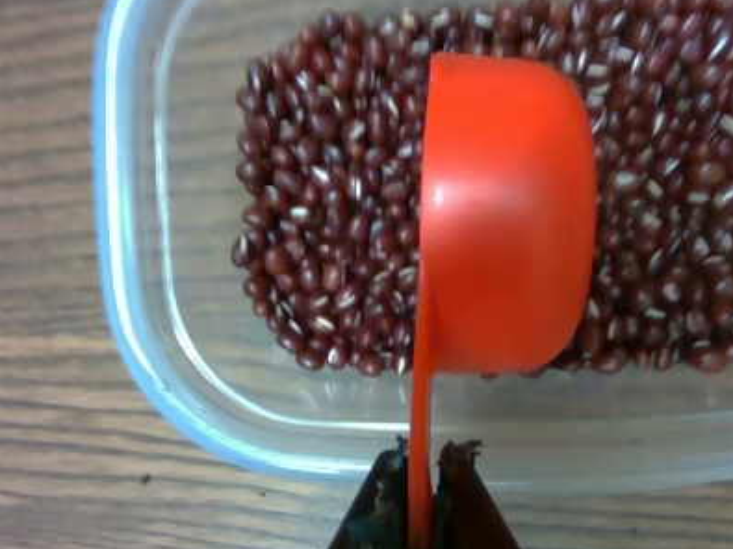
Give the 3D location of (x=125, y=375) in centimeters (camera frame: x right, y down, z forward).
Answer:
(-7.5, 3.2, 20.1)

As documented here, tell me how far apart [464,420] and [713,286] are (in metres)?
0.081

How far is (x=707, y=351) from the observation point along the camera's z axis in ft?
0.415

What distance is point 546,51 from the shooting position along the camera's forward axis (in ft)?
0.469

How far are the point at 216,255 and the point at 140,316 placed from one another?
7.8 cm

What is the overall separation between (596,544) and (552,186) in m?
0.129

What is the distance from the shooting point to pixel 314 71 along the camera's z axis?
0.503 feet

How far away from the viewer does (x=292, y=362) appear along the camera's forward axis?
18.9 cm

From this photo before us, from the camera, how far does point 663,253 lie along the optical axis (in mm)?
140

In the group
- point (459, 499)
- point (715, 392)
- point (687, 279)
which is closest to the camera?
point (459, 499)

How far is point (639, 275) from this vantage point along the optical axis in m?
0.141

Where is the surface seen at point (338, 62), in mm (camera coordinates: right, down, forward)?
(-7, -53, 152)

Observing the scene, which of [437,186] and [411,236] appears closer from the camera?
[437,186]

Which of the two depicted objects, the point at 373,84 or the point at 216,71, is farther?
the point at 216,71

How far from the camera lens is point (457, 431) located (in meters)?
0.179

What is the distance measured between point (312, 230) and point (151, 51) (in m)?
0.055

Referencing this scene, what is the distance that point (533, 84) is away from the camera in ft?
0.321

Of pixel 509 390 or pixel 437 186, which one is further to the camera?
pixel 509 390

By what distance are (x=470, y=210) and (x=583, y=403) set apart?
10.5 centimetres

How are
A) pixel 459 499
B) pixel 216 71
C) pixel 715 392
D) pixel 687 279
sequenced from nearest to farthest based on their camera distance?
pixel 459 499 < pixel 687 279 < pixel 715 392 < pixel 216 71

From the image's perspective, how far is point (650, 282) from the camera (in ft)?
0.455

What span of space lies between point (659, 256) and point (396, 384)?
84 millimetres

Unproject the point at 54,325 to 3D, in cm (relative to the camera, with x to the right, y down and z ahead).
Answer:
(-9.9, 1.6, 20.6)
